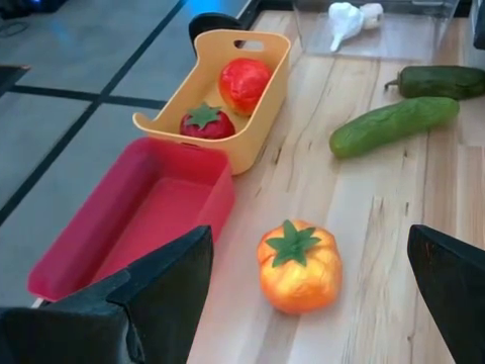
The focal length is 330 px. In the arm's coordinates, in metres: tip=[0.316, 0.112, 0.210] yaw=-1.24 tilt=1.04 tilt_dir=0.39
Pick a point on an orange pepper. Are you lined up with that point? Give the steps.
Orange pepper: pixel (299, 258)
Spot straight below the gripper: below the image
Offset right in the image: about -0.012 m
Offset up in the image: about 0.069 m
Image right, in the arm's axes = (cos(yaw), sin(yaw)) = (cos(-1.24), sin(-1.24)) = (0.325, -0.946)
Image up, in the arm's axes = (-sin(yaw), cos(yaw)) = (0.946, 0.325)
Move = offset right * image right + offset up * image up = -0.012 * (0.325, -0.946) + 0.069 * (0.946, 0.325) = (0.061, 0.034) m
Goal = tip + move = (0.316, 0.112) + (0.061, 0.034) = (0.377, 0.146) m
Distance to move = sqrt(0.061^2 + 0.034^2) = 0.070 m
Lined up (within 0.02 m)? 0.070 >= 0.02, so no
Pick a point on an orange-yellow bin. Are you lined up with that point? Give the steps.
Orange-yellow bin: pixel (218, 51)
Spot straight below the gripper: below the image
Offset right in the image: about -0.118 m
Offset up in the image: about 0.399 m
Image right, in the arm's axes = (cos(yaw), sin(yaw)) = (cos(-1.24), sin(-1.24)) = (0.325, -0.946)
Image up, in the arm's axes = (-sin(yaw), cos(yaw)) = (0.946, 0.325)
Move = offset right * image right + offset up * image up = -0.118 * (0.325, -0.946) + 0.399 * (0.946, 0.325) = (0.339, 0.241) m
Goal = tip + move = (0.316, 0.112) + (0.339, 0.241) = (0.655, 0.353) m
Distance to move = sqrt(0.339^2 + 0.241^2) = 0.416 m
Lined up (within 0.02 m)? 0.416 >= 0.02, so no
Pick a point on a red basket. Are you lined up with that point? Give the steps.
Red basket: pixel (164, 193)
Spot straight below the gripper: below the image
Offset right in the image: about -0.178 m
Offset up in the image: about 0.191 m
Image right, in the arm's axes = (cos(yaw), sin(yaw)) = (cos(-1.24), sin(-1.24)) = (0.325, -0.946)
Image up, in the arm's axes = (-sin(yaw), cos(yaw)) = (0.946, 0.325)
Move = offset right * image right + offset up * image up = -0.178 * (0.325, -0.946) + 0.191 * (0.946, 0.325) = (0.123, 0.230) m
Goal = tip + move = (0.316, 0.112) + (0.123, 0.230) = (0.439, 0.342) m
Distance to move = sqrt(0.123^2 + 0.230^2) = 0.261 m
Lined up (within 0.02 m)? 0.261 >= 0.02, so no
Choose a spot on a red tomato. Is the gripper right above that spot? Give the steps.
Red tomato: pixel (245, 76)
Spot straight below the gripper: below the image
Offset right in the image: about -0.073 m
Offset up in the image: about 0.323 m
Image right, in the arm's axes = (cos(yaw), sin(yaw)) = (cos(-1.24), sin(-1.24)) = (0.325, -0.946)
Image up, in the arm's axes = (-sin(yaw), cos(yaw)) = (0.946, 0.325)
Move = offset right * image right + offset up * image up = -0.073 * (0.325, -0.946) + 0.323 * (0.946, 0.325) = (0.282, 0.174) m
Goal = tip + move = (0.316, 0.112) + (0.282, 0.174) = (0.598, 0.286) m
Distance to move = sqrt(0.282^2 + 0.174^2) = 0.331 m
Lined up (within 0.02 m)? 0.331 >= 0.02, so no
